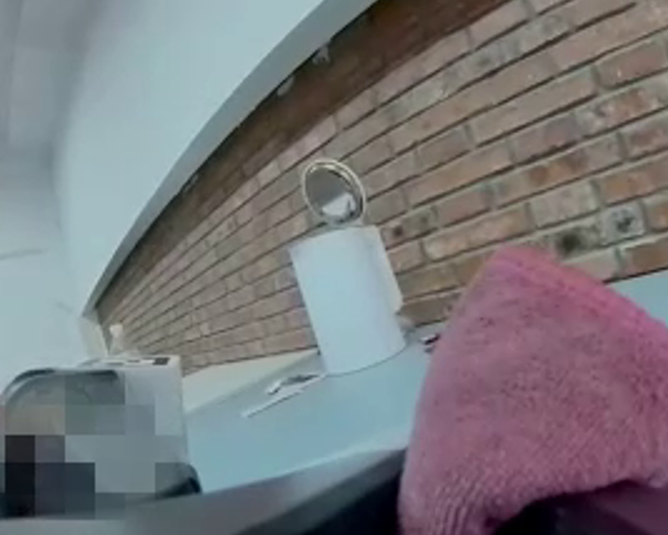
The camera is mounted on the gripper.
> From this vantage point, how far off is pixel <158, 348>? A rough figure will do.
205 centimeters.
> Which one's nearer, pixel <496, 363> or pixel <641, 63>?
Pixel <496, 363>.
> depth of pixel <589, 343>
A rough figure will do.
8 centimeters.
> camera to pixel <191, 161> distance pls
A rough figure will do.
120 centimeters.
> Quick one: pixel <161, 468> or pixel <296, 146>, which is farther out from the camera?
Pixel <296, 146>.
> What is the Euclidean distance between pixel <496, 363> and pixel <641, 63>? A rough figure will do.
59 centimeters.
